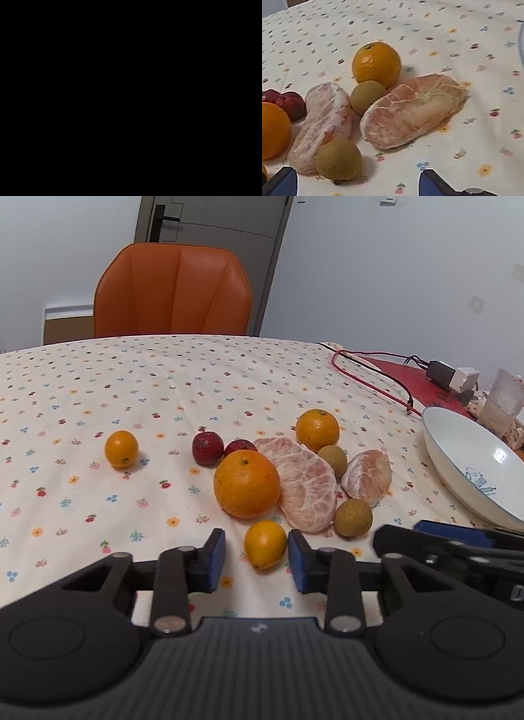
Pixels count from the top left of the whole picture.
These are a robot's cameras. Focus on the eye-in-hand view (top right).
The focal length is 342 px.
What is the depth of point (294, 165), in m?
0.22
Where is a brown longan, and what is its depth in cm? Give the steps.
Position in the image: (338, 158)
Edge pixels: (314, 159), (362, 159)
Size in pixels = 362 - 314 = 48 px
True size ≈ 2.9 cm
Distance from the camera = focal length × true size / size in pixels = 342 × 2.9 / 48 = 20.7 cm
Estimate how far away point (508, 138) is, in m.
0.19
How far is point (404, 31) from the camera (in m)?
0.34
